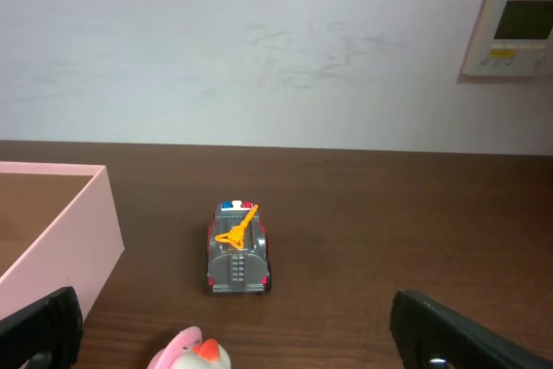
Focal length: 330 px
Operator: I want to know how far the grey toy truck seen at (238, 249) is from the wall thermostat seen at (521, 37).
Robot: 55.9 cm
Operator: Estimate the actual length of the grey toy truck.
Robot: 8.3 cm
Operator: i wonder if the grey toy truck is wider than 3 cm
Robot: yes
